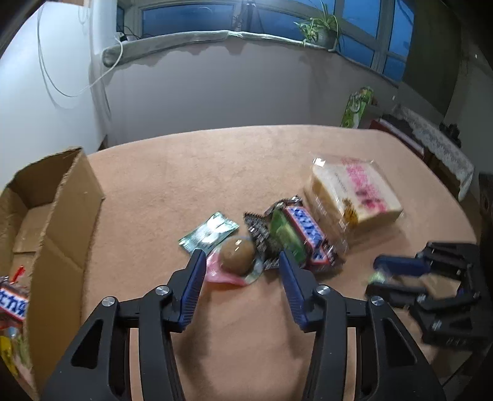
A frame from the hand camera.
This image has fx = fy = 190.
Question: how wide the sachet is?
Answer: I'd put it at 2.3 cm.

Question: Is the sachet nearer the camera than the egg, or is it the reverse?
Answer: The egg, I think.

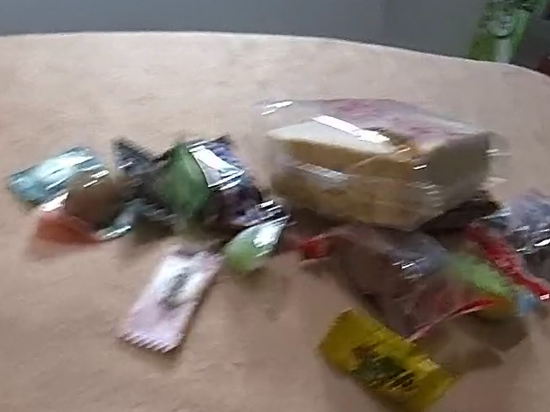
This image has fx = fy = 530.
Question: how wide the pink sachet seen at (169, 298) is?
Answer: I'd put it at 2.2 cm.

